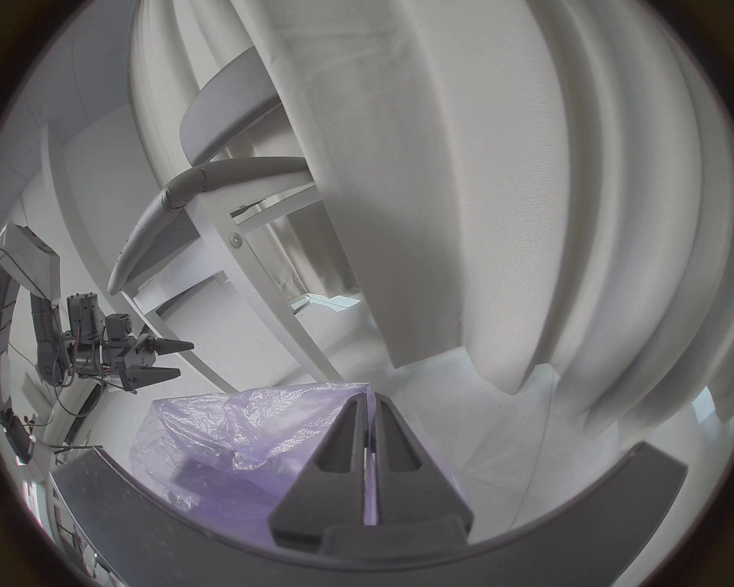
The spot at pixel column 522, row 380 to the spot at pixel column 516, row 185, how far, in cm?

26.4 centimetres

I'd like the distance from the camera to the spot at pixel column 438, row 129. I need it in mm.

165 millimetres

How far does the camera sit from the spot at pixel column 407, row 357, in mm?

382 millimetres

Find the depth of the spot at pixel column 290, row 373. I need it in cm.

50.3 centimetres

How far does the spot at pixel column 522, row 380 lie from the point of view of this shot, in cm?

23.0 centimetres

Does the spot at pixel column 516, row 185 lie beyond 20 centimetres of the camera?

no

